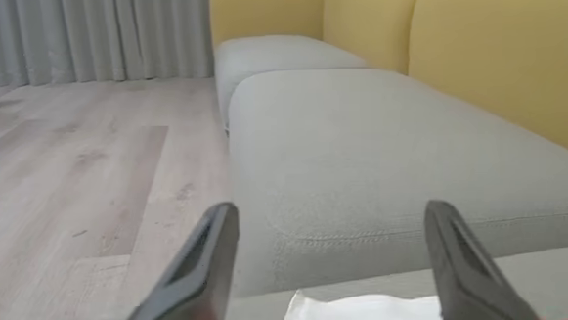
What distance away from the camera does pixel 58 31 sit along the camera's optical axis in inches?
131.30

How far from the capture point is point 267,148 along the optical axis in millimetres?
798

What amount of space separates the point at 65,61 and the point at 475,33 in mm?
2984

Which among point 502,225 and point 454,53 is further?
point 454,53

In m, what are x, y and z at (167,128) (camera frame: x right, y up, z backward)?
(-0.524, 0.141, -2.238)

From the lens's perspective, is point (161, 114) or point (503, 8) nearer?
point (503, 8)

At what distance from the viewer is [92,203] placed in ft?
4.82

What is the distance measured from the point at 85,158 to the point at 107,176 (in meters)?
0.27

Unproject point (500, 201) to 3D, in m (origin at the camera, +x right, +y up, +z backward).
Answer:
(0.270, -0.051, -0.574)

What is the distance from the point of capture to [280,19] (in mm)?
2702

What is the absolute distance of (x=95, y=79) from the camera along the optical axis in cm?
345.7

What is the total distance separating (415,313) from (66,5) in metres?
3.52

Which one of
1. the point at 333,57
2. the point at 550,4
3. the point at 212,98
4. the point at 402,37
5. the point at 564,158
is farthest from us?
the point at 212,98

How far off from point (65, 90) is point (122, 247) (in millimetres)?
2277

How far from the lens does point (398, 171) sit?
2.098 ft

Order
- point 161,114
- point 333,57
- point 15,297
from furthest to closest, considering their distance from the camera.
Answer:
point 161,114, point 333,57, point 15,297

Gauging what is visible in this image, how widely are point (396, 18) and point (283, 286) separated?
1.32 metres

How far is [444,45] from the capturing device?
133.2 centimetres

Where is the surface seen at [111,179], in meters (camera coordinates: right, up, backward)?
(-0.572, -0.067, -1.653)

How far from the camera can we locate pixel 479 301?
74 mm

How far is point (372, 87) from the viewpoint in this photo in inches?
46.96

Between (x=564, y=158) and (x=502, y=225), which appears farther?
(x=564, y=158)

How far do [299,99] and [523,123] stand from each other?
483mm
